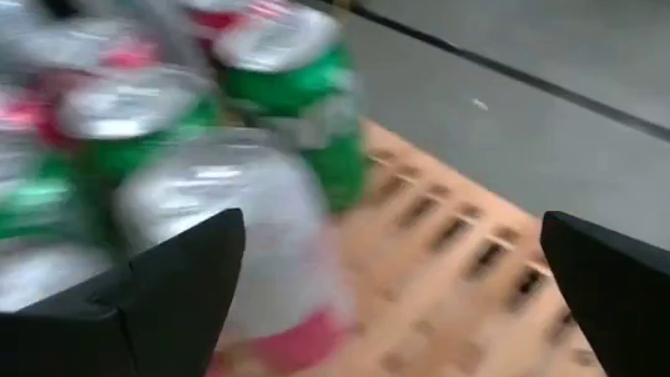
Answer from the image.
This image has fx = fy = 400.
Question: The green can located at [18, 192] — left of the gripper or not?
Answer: yes

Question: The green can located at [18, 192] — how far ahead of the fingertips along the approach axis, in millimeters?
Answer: I'd say 52 mm.

